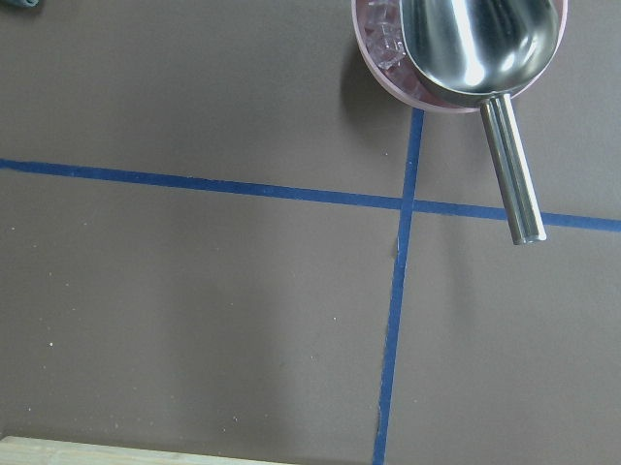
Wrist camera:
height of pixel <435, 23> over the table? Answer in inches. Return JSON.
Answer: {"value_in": 3.4}
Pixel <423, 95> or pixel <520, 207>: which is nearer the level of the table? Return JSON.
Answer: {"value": "pixel <423, 95>"}
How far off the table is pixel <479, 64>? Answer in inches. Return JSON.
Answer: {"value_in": 3.6}
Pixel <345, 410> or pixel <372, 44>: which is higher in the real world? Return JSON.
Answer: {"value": "pixel <372, 44>"}
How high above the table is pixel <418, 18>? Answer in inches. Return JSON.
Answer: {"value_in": 3.4}
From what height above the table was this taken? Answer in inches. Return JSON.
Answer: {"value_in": 15.2}
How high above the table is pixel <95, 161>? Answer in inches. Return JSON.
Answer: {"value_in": 0.0}
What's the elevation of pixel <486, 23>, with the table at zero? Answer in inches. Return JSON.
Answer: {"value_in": 3.5}
